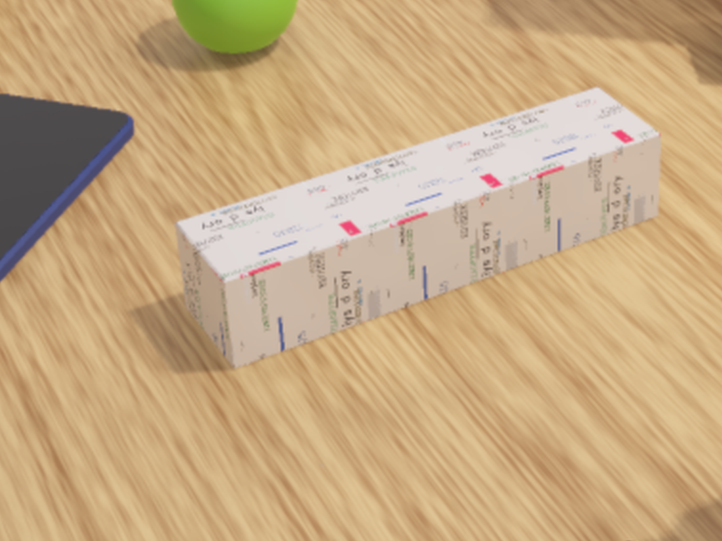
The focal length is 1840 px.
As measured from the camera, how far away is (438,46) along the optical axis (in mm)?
875

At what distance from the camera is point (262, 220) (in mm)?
686

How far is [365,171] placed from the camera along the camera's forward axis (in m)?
0.711

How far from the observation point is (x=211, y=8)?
846 mm
